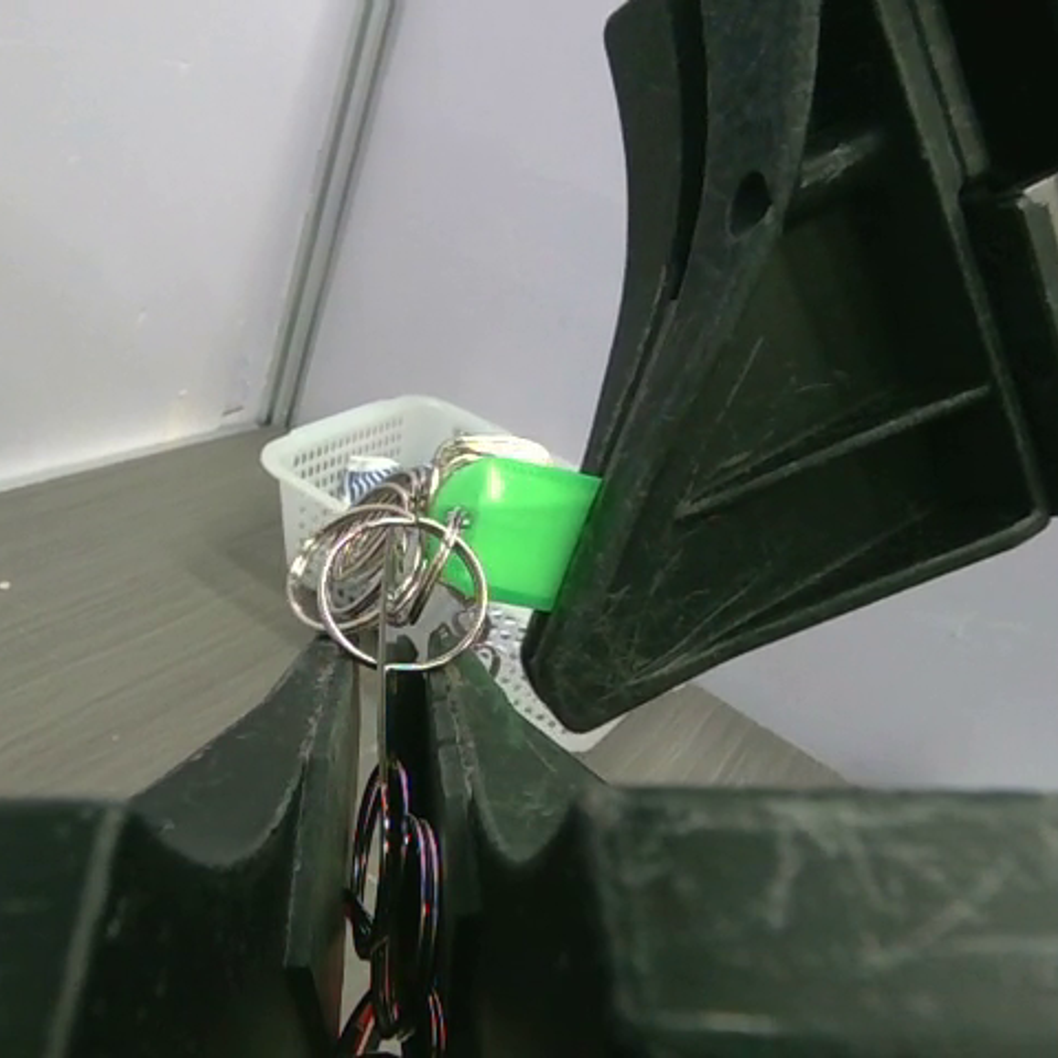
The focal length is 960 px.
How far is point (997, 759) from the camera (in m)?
0.726
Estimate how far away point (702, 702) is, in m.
0.786
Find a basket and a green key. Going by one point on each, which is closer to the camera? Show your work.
Basket: at (400, 428), depth ≈ 87.6 cm
Green key: at (523, 501), depth ≈ 14.4 cm
Comparison: 14.4 < 87.6
Answer: green key
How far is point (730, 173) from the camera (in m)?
0.137
